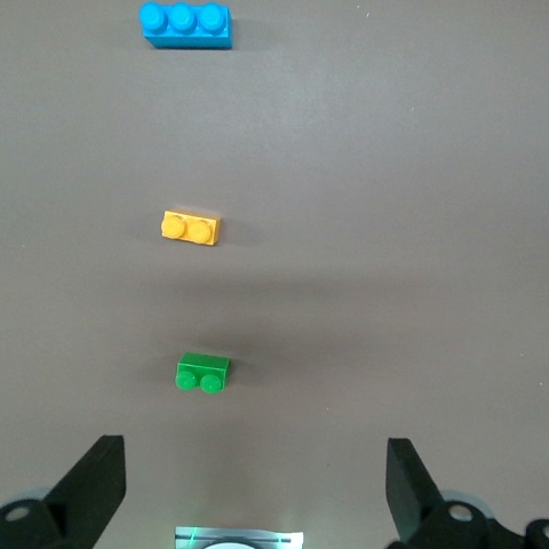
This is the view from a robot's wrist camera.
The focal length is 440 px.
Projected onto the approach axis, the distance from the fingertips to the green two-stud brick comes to 40.3 cm.
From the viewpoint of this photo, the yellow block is 52.9 cm away.
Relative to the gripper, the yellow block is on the left.
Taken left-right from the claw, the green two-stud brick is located 10.2 cm left.
